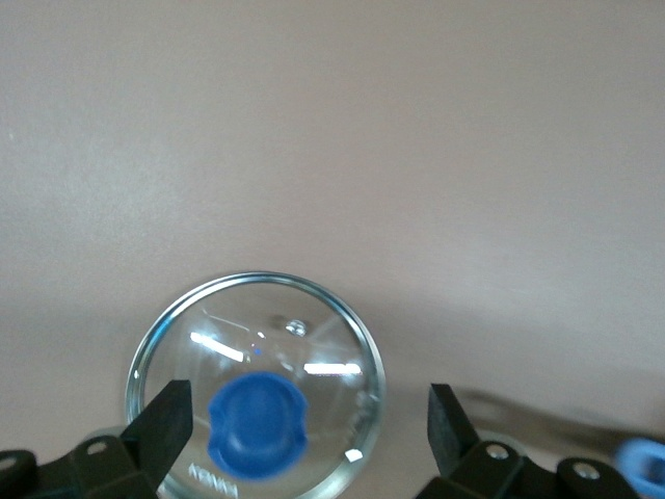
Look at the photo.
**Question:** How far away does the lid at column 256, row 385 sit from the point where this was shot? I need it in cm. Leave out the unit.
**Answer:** 22.5

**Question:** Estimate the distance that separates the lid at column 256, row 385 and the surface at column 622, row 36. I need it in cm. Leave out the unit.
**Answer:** 40.2

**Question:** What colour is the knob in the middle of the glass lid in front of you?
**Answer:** Blue

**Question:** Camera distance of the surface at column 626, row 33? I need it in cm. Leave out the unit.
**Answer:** 33.9

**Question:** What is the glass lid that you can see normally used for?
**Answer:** It is used to cover a pot or pan while cooking.

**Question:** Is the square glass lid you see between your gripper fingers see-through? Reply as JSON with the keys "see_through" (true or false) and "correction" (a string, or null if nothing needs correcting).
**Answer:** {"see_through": true, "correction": "The glass lid is round, not square."}

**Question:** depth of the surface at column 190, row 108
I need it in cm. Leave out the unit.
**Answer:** 27.5

